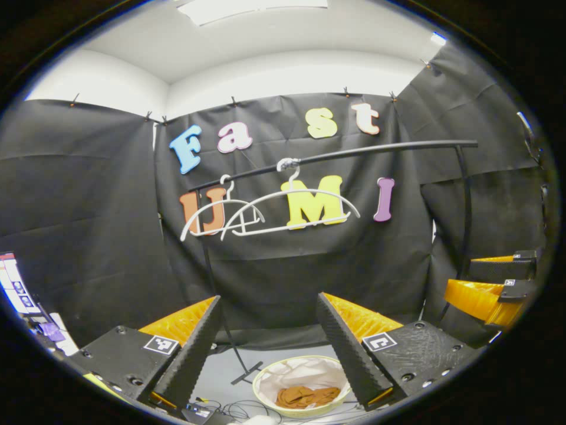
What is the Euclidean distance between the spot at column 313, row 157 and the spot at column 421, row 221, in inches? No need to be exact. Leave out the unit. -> 35
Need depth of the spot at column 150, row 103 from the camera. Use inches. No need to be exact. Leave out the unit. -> 46
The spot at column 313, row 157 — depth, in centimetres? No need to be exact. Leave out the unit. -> 41
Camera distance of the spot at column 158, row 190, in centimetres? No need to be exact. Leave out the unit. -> 101
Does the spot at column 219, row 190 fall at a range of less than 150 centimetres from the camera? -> yes
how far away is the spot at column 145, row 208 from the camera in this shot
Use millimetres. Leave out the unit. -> 890
